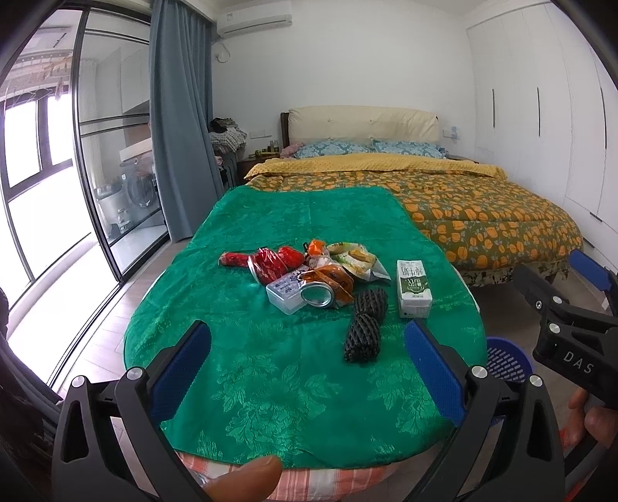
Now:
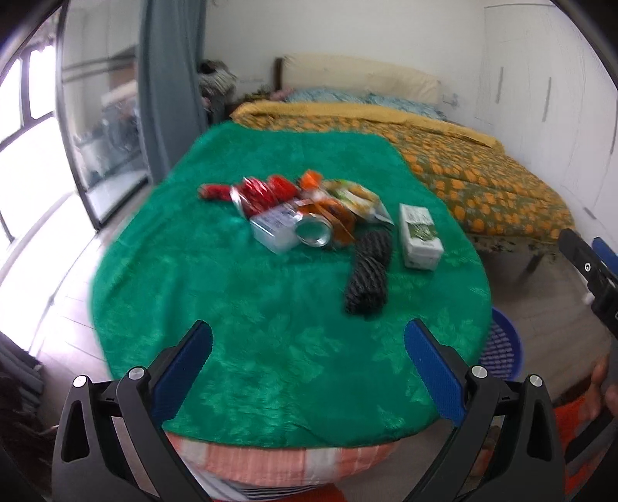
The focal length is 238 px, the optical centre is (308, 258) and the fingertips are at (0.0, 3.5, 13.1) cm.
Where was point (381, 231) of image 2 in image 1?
[376, 289]
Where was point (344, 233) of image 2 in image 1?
[344, 293]
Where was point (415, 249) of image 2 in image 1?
[406, 302]
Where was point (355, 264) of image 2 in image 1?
[353, 321]
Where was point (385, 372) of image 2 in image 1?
[379, 408]
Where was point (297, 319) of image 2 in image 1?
[305, 368]
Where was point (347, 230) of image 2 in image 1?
[346, 291]
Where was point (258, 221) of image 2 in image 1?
[271, 287]
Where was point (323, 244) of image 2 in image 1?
[326, 305]
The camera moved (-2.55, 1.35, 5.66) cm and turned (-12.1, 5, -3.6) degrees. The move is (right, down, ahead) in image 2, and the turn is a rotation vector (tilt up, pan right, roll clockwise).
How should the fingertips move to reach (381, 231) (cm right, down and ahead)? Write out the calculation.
Same point in image 1: (376, 289)
Lens distortion: small
Corrected for the turn = (376, 289) rotated by (12.1, -5, 3.6) degrees = (353, 242)
Shift in x = 353 - 381 = -28 px
Pixels from centre = 353 - 308 = 45 px
Depth = (focal length * move right - pixels from centre * move ahead) / shift = (238 * (-2.55) - 45 * 5.66) / (-28) = (-606.9 - 254.7) / (-28) = -861.6 / (-28) = 30.8 cm
Right of the camera: about 9.7 cm
Down from the camera: about -3.7 cm
Offset = (right, down, depth) - fingertips = (9.7, -3.7, 30.8) - (0.0, 3.5, 13.1) = (9.7, -7.2, 17.7) cm
Between the fingers? no
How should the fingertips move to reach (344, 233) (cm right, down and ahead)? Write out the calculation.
Same point in image 1: (344, 293)
Lens distortion: small
Corrected for the turn = (344, 293) rotated by (12.1, -5, 3.6) degrees = (322, 244)
Shift in x = 322 - 344 = -22 px
Pixels from centre = 322 - 308 = 14 px
Depth = (focal length * move right - pixels from centre * move ahead) / shift = (238 * (-2.55) - 14 * 5.66) / (-22) = (-606.9 - 79.24) / (-22) = -686.14 / (-22) = 31.2 cm
Right of the camera = (x - centre x) * depth / focal length = (344 - 308) * 31.2 / 238 = 4.7 cm
Down from the camera = (y - centre y) * depth / focal length = (233 - 258) * 31.2 / 238 = -3.3 cm
Offset = (right, down, depth) - fingertips = (4.7, -3.3, 31.2) - (0.0, 3.5, 13.1) = (4.7, -6.8, 18.1) cm
Between the fingers? no
